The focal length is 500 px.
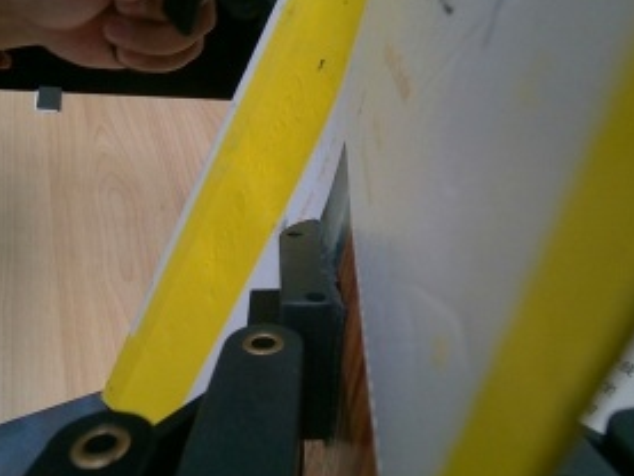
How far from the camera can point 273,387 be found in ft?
0.204

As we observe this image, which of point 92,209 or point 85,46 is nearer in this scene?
point 85,46

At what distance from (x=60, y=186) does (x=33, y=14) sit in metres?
0.186

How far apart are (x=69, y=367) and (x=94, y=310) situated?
0.137 feet

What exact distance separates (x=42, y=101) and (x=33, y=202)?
15.5cm

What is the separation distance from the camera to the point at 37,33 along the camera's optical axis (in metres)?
0.224

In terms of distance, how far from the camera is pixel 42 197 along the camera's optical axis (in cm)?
35.7

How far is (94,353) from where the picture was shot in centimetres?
27.4

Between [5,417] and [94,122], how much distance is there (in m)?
0.299

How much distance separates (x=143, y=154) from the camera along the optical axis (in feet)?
1.428

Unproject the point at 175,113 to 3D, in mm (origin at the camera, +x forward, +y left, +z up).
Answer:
(506, 148, 130)

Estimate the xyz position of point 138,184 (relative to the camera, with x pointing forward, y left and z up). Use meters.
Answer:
(0.402, 0.148, 0.044)

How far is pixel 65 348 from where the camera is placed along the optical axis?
271 millimetres

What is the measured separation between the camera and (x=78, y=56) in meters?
0.231

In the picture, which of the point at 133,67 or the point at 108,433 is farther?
the point at 133,67

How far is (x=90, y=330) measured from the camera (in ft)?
0.932

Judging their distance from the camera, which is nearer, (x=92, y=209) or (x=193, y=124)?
(x=92, y=209)
